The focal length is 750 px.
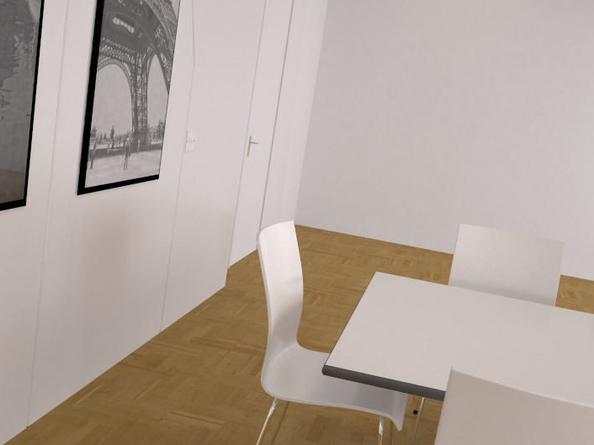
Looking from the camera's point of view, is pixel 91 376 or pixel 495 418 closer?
pixel 495 418

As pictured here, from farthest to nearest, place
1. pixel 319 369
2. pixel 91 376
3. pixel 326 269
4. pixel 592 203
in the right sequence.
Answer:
pixel 592 203 > pixel 326 269 > pixel 91 376 > pixel 319 369

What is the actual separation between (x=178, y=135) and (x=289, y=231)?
1.35 metres

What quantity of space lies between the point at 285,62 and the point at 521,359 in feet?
14.8

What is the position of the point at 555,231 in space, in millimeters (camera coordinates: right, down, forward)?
(2627, 94, 7514)

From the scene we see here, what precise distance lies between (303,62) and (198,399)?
4.45 meters

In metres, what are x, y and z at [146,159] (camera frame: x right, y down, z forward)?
(-0.69, -0.29, 3.43)

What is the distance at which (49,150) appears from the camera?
104 inches

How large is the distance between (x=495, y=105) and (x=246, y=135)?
3.44 metres

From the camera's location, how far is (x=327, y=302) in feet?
17.0

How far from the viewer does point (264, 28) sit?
550 cm

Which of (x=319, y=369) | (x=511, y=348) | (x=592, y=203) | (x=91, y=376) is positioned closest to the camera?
(x=511, y=348)

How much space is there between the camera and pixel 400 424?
2.26m

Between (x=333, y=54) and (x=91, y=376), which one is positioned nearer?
(x=91, y=376)

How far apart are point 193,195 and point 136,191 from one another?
0.79 meters

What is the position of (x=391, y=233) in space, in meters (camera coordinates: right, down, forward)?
(1.00, 0.12, 7.87)

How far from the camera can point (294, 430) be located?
315 centimetres

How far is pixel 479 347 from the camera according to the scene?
2251mm

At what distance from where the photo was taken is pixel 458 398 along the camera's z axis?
1432mm

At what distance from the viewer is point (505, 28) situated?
7357 millimetres

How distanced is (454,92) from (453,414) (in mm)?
6449

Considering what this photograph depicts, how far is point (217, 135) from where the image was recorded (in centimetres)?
443
